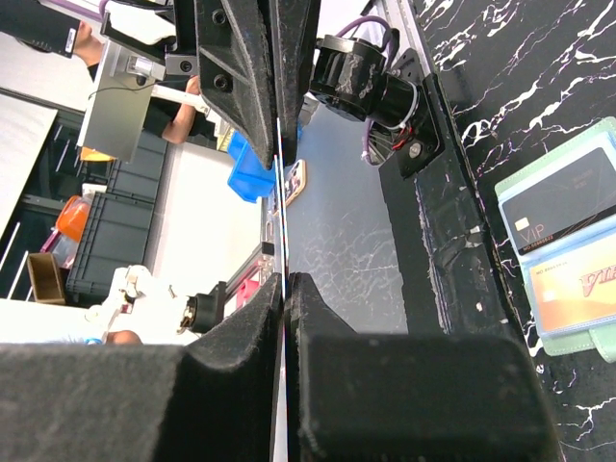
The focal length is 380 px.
Q: Can you tell how far the point at <314, 216> is from the camera?
A: ~2.4 feet
Q: Depth of the point at <137, 166> from the viewer?
A: ~8.0 feet
Q: I'd like to know which is nearer the camera: the point at <571, 48> or the point at <34, 275>.
A: the point at <571, 48>
Q: How do the point at <160, 188> and the point at <501, 76> compare, which is closer to the camera?
A: the point at <501, 76>
Q: More than 3 feet between the camera and the point at <140, 247>? (yes/no)
A: yes
Q: How far are the point at <140, 247> and the point at <137, 166> from each other?
A: ~1.9 feet
